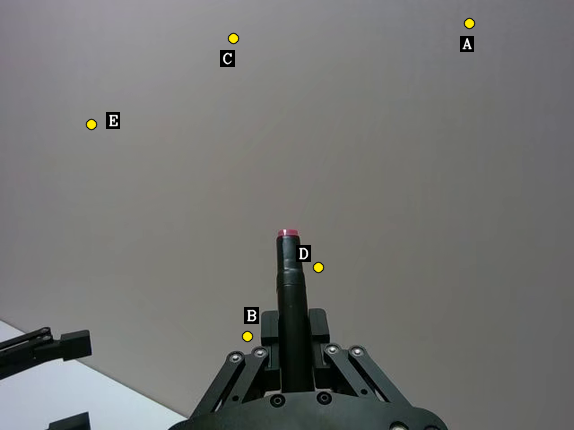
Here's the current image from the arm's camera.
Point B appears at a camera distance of 15 inches.
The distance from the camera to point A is 10 inches.
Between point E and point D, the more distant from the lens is point E.
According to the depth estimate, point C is 15 inches from the camera.
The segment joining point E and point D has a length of 16 inches.
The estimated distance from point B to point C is 13 inches.
